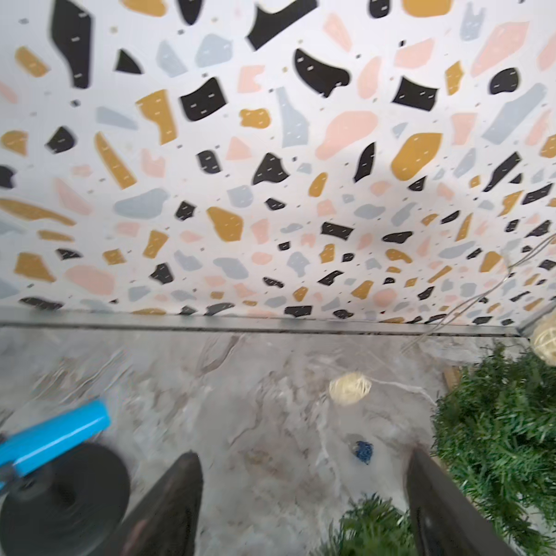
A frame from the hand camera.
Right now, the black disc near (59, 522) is 37.7 centimeters from the gripper tips.
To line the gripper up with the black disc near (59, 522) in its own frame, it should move 25.2 centimeters to the left and 25.4 centimeters down.
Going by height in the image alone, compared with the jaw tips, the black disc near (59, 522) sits lower.
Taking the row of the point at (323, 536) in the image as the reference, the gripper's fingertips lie above it.
